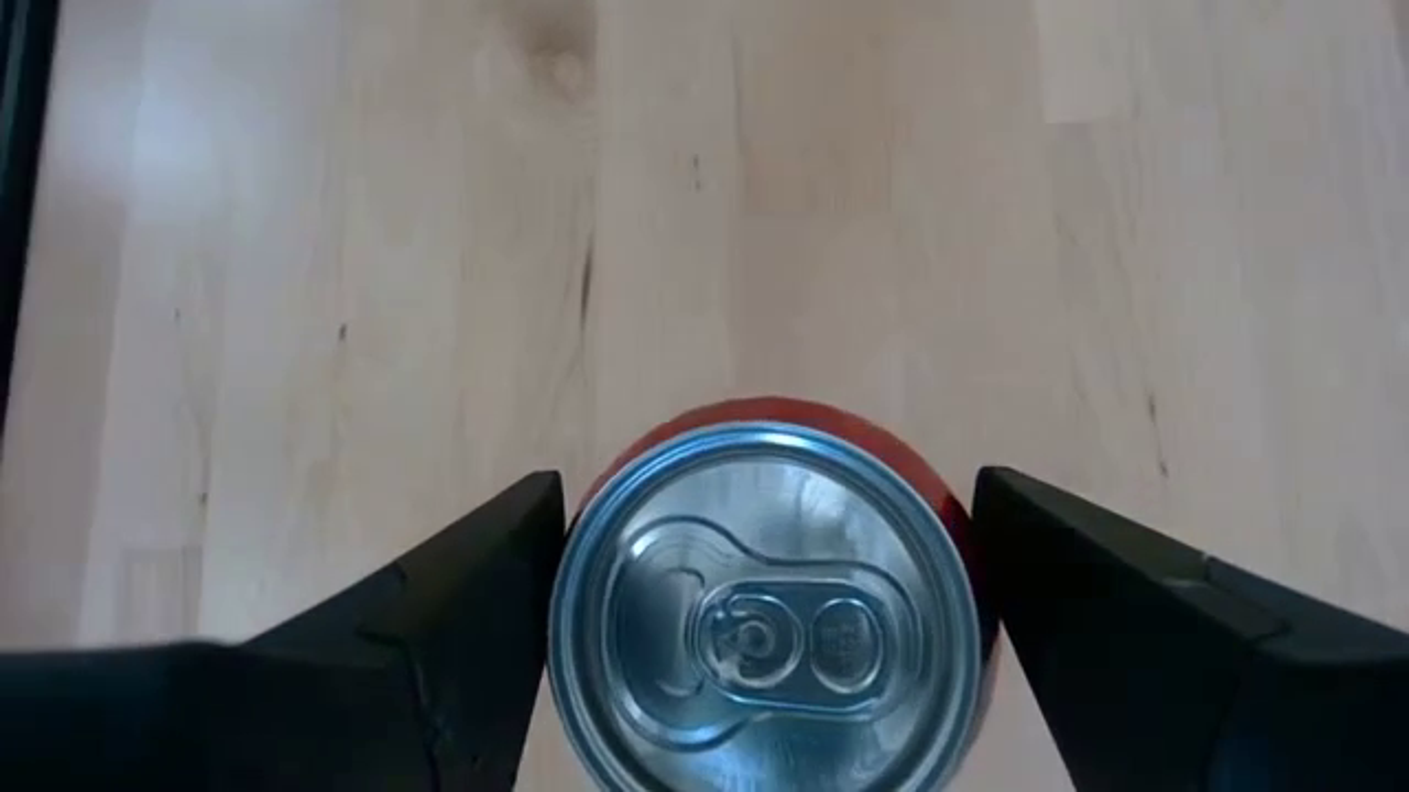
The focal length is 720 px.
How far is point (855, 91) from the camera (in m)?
0.203
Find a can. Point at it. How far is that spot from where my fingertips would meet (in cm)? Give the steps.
Where the fingertips would meet: pixel (771, 519), depth: about 10.9 cm
Can: pixel (771, 641), depth: about 8.8 cm
Forward = object depth - fingertip depth = 8.8 - 10.9 = -2.1 cm
Right of the fingertips: about -0.2 cm
Down from the fingertips: about 1.2 cm
Total distance = sqrt(forward^2 + right^2 + down^2) = sqrt((-2.1)^2 + (-0.2)^2 + 1.2^2) = 2.4 cm
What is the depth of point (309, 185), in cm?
23.2
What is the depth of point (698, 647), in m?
0.089
